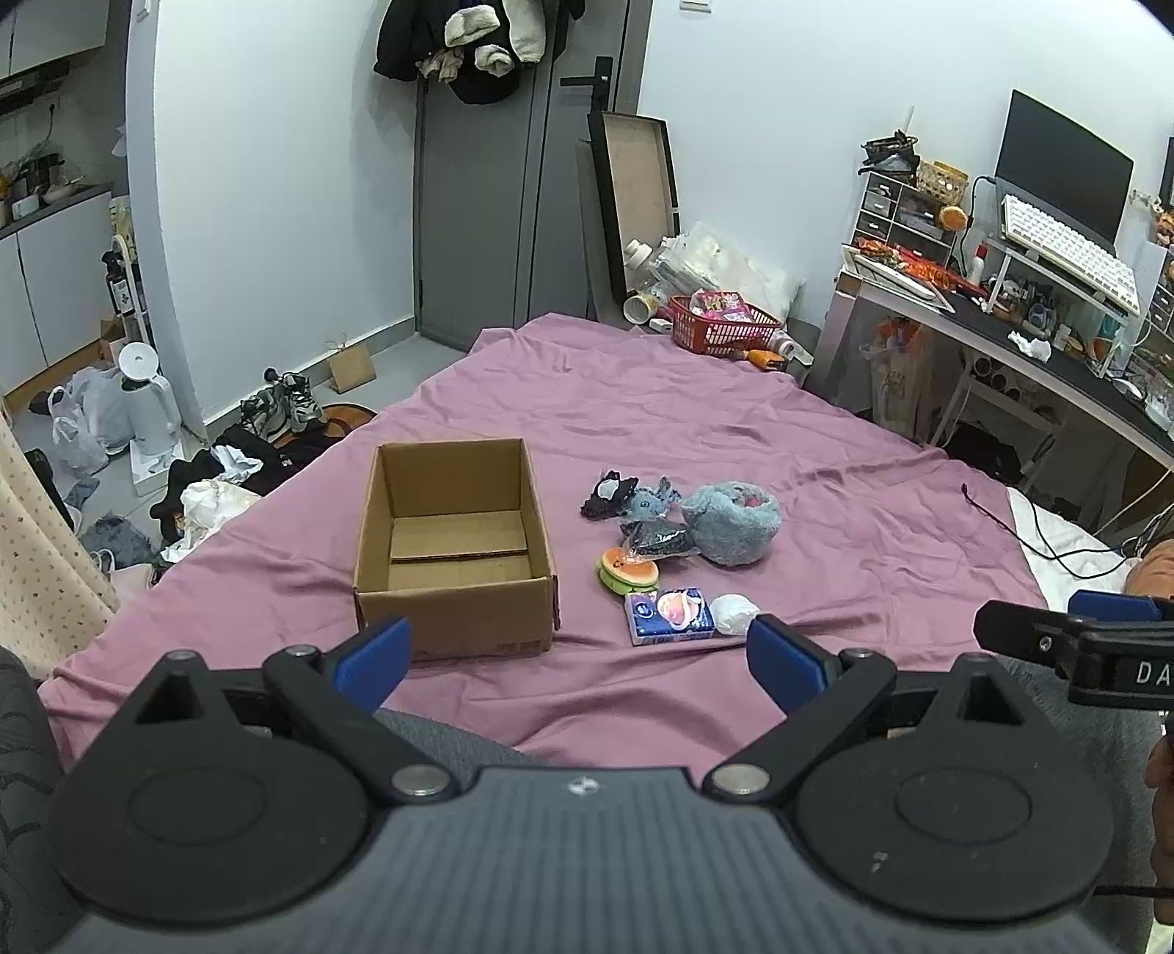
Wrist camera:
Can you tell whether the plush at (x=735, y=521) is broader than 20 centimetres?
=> No
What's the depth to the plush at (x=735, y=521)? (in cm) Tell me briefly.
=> From the viewpoint of this photo, the plush at (x=735, y=521) is 50.5 centimetres away.
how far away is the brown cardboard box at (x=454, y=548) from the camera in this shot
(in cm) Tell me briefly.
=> Along the camera's viewing axis, the brown cardboard box at (x=454, y=548) is 53.2 centimetres out.
